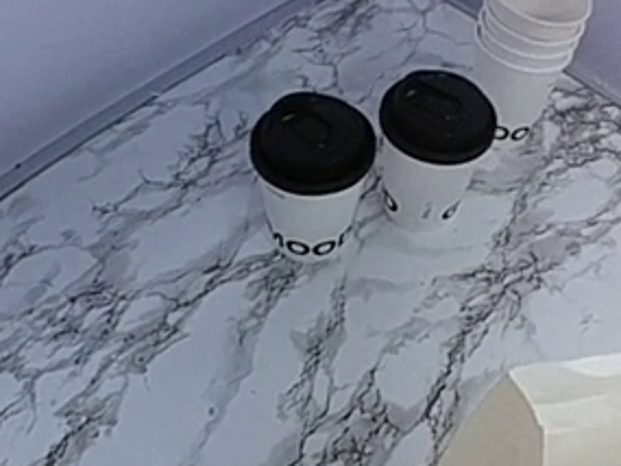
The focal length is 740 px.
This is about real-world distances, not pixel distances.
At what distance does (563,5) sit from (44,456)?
53.9 cm

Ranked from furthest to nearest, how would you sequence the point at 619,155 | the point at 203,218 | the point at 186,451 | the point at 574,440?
the point at 619,155, the point at 203,218, the point at 186,451, the point at 574,440

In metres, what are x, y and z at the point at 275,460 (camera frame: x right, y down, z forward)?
(-0.025, 0.157, 0.493)

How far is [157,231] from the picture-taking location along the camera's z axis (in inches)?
23.92

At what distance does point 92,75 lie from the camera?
67.4 centimetres

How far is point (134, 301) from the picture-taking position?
22.32 inches

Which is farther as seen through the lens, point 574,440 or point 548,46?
point 548,46

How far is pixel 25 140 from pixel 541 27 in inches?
18.54

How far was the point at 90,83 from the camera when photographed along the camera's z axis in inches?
26.68

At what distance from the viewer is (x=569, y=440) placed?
0.284m

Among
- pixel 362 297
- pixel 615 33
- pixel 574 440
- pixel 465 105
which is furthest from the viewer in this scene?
pixel 615 33

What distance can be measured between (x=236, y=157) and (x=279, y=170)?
16.7cm

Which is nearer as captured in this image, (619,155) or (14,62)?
(14,62)

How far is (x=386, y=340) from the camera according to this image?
0.552 meters

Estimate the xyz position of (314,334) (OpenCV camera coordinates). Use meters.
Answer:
(0.003, 0.077, 0.554)

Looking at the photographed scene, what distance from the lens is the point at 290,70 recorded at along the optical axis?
0.731m

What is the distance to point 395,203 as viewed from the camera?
1.951 ft

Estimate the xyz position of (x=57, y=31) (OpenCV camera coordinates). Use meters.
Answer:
(-0.225, -0.177, 0.610)

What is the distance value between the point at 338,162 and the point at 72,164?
283 millimetres

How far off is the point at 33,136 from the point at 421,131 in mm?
370

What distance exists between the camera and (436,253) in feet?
1.973

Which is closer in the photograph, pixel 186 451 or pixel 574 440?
pixel 574 440

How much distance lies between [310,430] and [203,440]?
76mm
